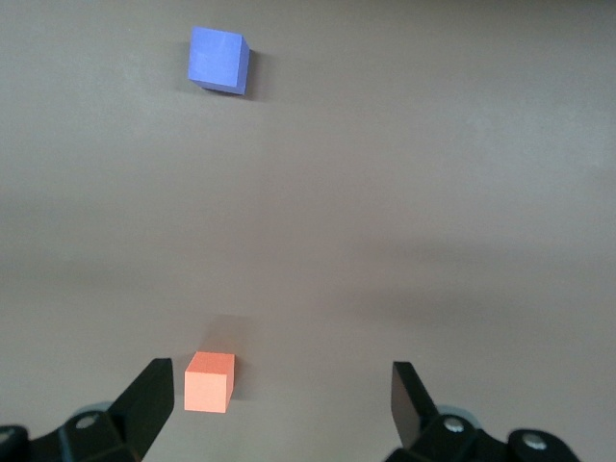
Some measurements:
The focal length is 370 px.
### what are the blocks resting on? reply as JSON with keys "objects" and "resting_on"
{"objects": "blocks", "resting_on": "a plain grey surface"}

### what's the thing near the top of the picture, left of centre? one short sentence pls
It's a blue block.

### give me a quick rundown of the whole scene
Two small blocks, one blue and one orange, sit apart on a plain grey surface. Two black gripper fingers come in from the bottom corners, with the orange block closer to them.

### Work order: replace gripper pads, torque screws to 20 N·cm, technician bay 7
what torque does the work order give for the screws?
20 N·cm

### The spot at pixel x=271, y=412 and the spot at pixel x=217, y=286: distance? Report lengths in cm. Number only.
23.5

